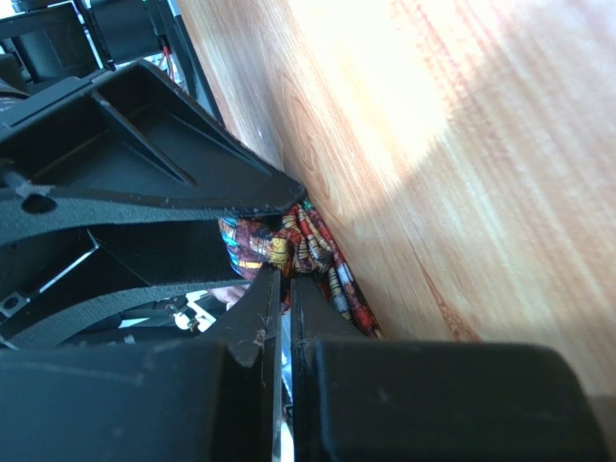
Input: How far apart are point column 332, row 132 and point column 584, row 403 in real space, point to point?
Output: The segment joining point column 332, row 132 and point column 584, row 403 has a length of 77mm.
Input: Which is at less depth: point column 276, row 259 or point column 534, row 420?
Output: Comparing point column 276, row 259 and point column 534, row 420, the smaller distance from the camera belongs to point column 534, row 420.
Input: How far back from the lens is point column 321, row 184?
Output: The estimated depth of point column 321, row 184 from the camera is 122mm.
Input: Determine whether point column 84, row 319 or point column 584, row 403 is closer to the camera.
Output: Comparing point column 84, row 319 with point column 584, row 403, the nearer to the camera is point column 584, row 403.
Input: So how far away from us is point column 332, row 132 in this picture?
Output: From where the picture was taken, point column 332, row 132 is about 99mm away.
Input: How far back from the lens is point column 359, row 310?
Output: The picture puts point column 359, row 310 at a depth of 120mm.
